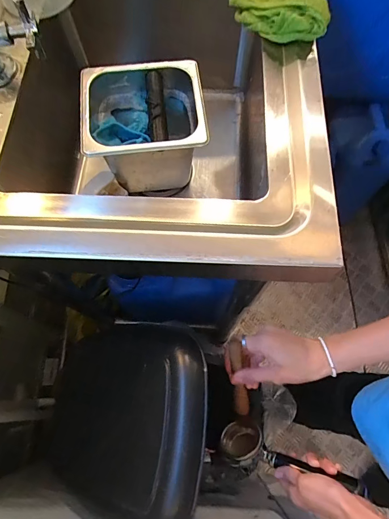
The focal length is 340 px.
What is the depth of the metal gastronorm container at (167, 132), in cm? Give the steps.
Endpoints: (151, 62), (151, 195)
Real size ≈ 21.2 cm
Size in pixels = 195 - 62 = 133 px
Depth = focal length * real size / size in pixels = 340 * 21.2 / 133 = 54.2 cm
